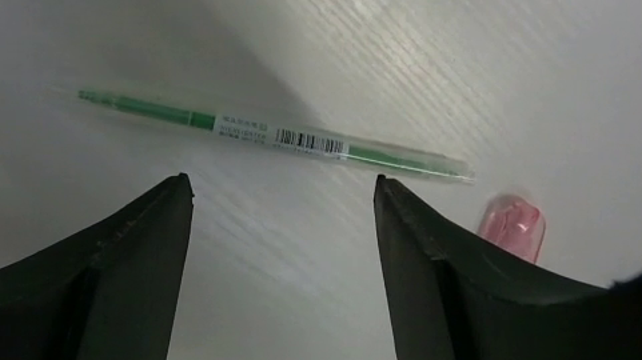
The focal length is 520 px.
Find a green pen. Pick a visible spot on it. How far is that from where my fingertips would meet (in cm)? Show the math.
Where the fingertips would meet: pixel (280, 188), depth ≈ 14.9 cm
Green pen: pixel (294, 139), depth ≈ 19.0 cm
Ahead = object depth - fingertip depth = 19.0 - 14.9 = 4.1 cm
Right of the fingertips ≈ 0.3 cm
Down from the fingertips ≈ -1.3 cm
Straight-line distance = √(ahead² + right² + down²) = √(4.1² + 0.3² + (-1.3)²) = 4.3 cm
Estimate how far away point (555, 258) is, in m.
0.22
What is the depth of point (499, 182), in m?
0.21
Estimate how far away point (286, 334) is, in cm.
21.4
